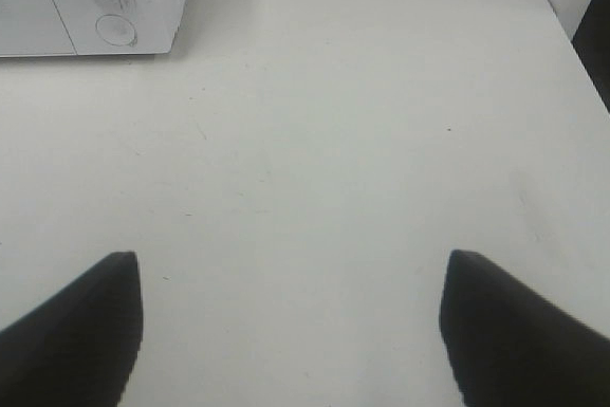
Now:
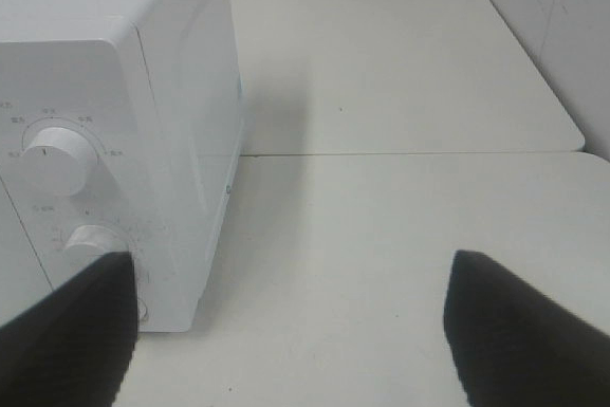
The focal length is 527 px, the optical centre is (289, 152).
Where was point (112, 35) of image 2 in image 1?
out of view
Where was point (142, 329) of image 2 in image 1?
[132, 51]
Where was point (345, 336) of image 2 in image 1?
[288, 57]
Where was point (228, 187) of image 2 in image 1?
out of view
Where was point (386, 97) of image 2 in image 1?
out of view
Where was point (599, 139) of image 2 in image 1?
out of view
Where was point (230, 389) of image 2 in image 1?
[204, 89]
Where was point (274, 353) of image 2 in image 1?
[235, 69]
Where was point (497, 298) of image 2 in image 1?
on the gripper
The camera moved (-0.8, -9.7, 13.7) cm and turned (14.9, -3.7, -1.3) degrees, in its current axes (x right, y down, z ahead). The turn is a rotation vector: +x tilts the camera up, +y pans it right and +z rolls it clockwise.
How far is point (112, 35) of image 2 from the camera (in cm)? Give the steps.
Same point in image 1: out of view, so can't triangulate
Depth by eye ≈ 27.1 cm
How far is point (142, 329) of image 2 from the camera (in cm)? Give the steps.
Same point in image 1: (132, 51)
Lens distortion: small
With the camera's turn undone = (132, 51) rotated by (-14.9, 3.7, 1.3) degrees = (171, 187)
Shift in y = 187 - 329 = -142 px
Pixels from centre = 187 - 152 = 35 px
Depth = (focal length · move down - pixels from centre · move ahead) / shift = (527 · (-9.7) - 35 · 13.7) / (-142) = (-5111.9 - 479.5) / (-142) = -5591.4 / (-142) = 39.4 cm
